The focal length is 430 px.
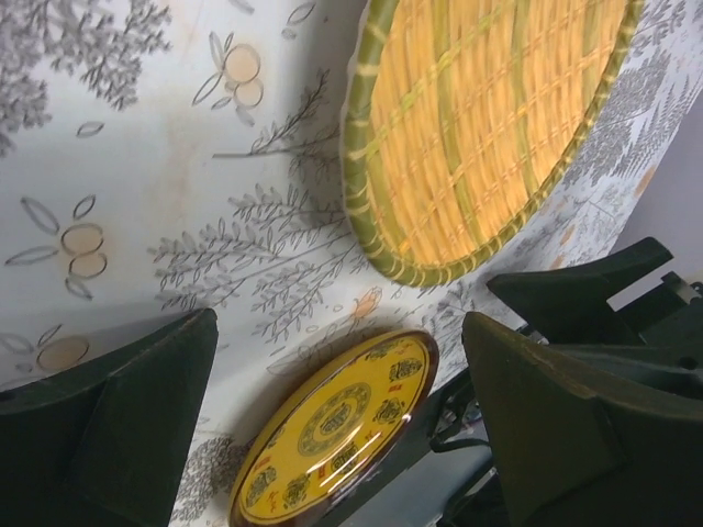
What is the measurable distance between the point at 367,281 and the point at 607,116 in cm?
23.2

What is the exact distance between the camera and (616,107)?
1.003ft

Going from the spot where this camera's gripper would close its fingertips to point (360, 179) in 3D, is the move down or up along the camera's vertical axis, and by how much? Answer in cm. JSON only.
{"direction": "up", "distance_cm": 4.4}

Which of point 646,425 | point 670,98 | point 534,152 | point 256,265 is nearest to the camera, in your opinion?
point 646,425

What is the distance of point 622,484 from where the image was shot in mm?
65

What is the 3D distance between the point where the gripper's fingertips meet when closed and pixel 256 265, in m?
0.04

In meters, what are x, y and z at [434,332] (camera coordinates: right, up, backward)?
(0.063, -0.045, -0.297)

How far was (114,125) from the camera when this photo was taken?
10.0 cm

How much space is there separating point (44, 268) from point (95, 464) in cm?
5.5

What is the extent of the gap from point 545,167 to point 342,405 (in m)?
0.17

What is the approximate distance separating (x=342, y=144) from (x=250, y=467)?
6.05 inches

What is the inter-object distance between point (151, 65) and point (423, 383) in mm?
248

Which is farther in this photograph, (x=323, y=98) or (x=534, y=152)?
(x=534, y=152)

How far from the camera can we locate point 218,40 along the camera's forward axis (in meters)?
0.10

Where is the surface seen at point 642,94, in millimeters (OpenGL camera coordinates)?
(229, 132, -325)

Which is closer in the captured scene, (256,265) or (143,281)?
(143,281)

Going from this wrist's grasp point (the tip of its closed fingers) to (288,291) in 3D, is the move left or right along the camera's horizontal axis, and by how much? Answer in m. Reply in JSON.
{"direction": "left", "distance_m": 0.020}

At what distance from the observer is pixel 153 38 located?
9.6 centimetres

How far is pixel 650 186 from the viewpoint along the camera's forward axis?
0.53 meters

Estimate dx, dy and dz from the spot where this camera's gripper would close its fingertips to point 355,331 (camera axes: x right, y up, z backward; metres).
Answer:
(0.008, -0.015, -0.075)

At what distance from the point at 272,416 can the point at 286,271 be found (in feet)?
0.25

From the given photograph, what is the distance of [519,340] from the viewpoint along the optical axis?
0.11 m

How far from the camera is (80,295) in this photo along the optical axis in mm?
116

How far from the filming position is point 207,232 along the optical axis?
13.2 centimetres

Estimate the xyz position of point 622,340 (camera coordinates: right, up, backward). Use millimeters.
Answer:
(186, -49, -283)

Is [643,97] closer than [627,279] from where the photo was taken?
No

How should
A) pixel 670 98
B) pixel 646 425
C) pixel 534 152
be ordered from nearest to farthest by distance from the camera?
1. pixel 646 425
2. pixel 534 152
3. pixel 670 98
